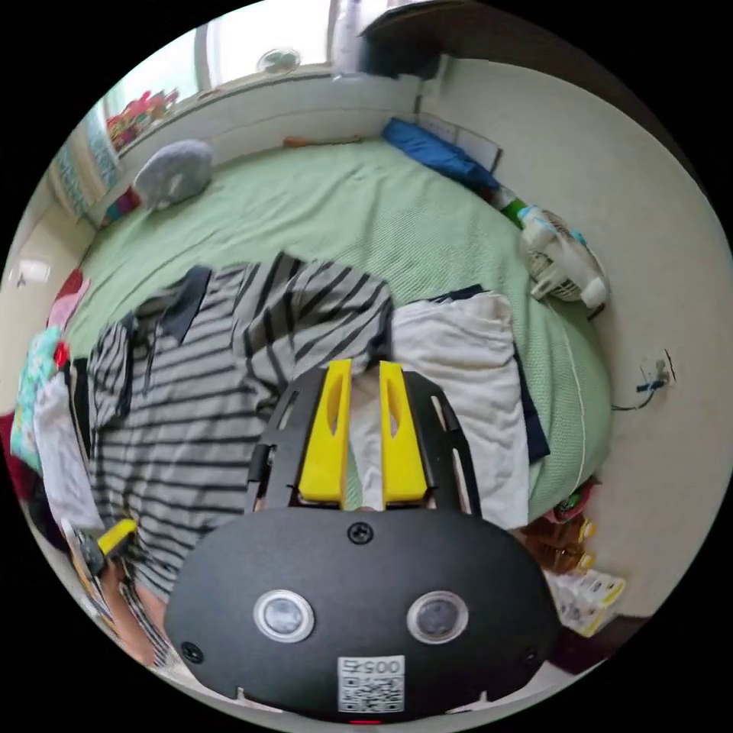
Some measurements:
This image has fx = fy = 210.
The estimated depth of pixel column 274, row 335 from the camera is 27 cm.
The estimated depth of pixel column 208, row 411 from the camera is 25 cm.
The estimated depth of pixel column 224, row 234 from the camera is 38 cm.
The estimated depth of pixel column 229, row 387 from the camera is 26 cm.
